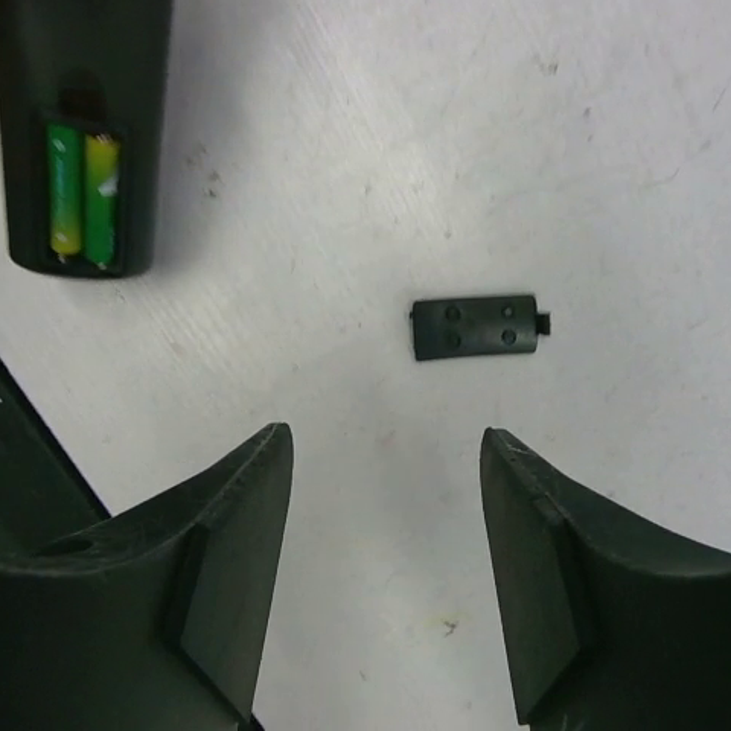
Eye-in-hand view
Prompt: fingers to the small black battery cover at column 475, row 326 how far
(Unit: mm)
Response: 128

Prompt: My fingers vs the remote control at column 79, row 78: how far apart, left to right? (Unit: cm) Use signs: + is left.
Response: +9.2

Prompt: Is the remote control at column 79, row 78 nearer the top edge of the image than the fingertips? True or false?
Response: True.

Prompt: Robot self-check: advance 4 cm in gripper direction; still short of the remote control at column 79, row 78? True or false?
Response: True.

